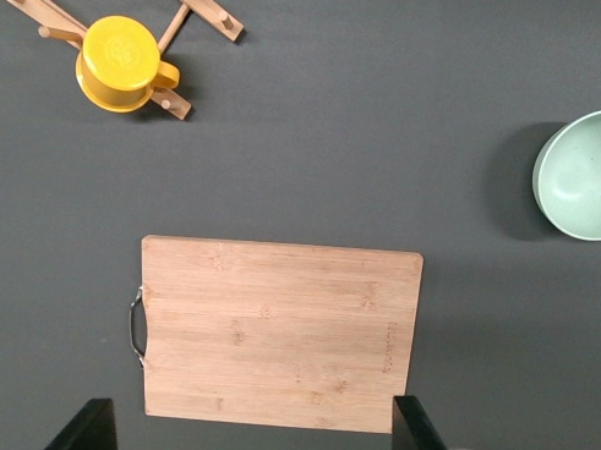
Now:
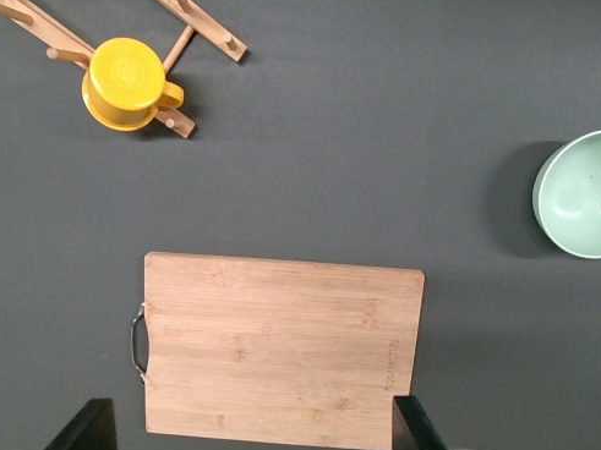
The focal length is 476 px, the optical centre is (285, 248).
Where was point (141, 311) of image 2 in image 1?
[139, 294]
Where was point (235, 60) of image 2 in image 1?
[232, 40]
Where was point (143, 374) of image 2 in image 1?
[142, 358]
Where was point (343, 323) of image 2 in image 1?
[341, 306]
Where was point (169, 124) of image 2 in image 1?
[165, 105]
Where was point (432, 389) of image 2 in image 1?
[431, 371]
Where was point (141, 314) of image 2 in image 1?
[139, 298]
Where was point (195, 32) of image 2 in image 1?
[190, 11]
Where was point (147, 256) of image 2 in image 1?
[144, 239]
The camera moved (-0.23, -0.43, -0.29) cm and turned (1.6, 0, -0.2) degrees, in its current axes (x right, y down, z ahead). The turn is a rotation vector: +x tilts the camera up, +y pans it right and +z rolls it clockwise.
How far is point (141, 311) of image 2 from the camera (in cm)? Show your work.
In image 1: (139, 294)
Lens distortion: small
Without the rotation = (139, 294) rotated by (-1.6, 0, 0.2) degrees = (138, 307)
Shift in y = 307 - 311 = -4 px, too small to triangulate
Depth by eye: about 58.3 cm
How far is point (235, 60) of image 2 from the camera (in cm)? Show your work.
In image 1: (232, 40)
Lens distortion: small
Without the rotation = (232, 40) rotated by (-1.6, 0, 0.2) degrees = (233, 55)
Shift in y = 55 - 60 = -5 px, too small to triangulate
Depth by eye: about 51.1 cm
